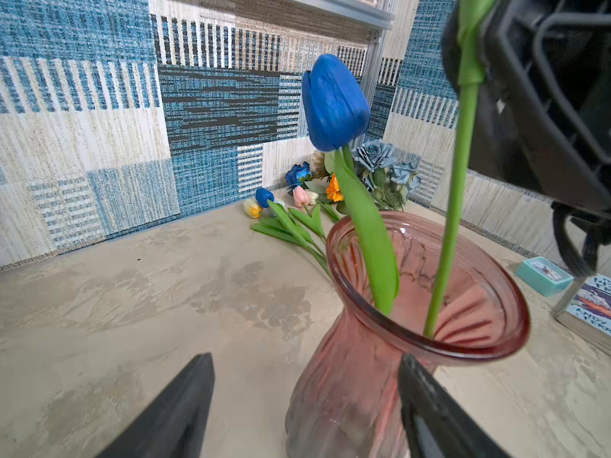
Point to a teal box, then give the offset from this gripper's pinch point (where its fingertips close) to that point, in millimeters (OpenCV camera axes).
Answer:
(543, 276), offset (431, 31, 373)

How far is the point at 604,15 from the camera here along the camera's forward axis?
0.244 ft

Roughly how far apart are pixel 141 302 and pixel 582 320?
0.65 metres

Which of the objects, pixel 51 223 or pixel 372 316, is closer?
pixel 372 316

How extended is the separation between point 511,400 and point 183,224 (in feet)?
1.80

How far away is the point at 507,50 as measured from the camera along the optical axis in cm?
7.1

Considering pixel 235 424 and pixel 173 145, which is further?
pixel 173 145

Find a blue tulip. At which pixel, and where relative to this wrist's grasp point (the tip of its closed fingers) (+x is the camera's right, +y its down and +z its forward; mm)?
[333,103], offset (15, -103, 23)

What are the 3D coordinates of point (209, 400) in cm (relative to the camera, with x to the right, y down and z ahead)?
(-3.4, 5.6, 9.1)

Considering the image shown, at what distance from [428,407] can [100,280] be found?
1.443ft

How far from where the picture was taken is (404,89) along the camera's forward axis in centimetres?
69.6

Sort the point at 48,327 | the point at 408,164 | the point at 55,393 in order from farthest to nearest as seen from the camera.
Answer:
1. the point at 408,164
2. the point at 48,327
3. the point at 55,393

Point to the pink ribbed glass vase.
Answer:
(347, 377)

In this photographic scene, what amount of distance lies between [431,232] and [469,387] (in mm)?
262

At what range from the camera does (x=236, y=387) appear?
0.28m

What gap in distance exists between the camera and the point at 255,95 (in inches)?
21.31

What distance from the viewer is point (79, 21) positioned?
321 mm

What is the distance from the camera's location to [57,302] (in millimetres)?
330

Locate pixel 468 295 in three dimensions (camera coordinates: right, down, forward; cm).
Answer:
(9.2, 3.5, 14.7)

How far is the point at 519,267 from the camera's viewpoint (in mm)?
502
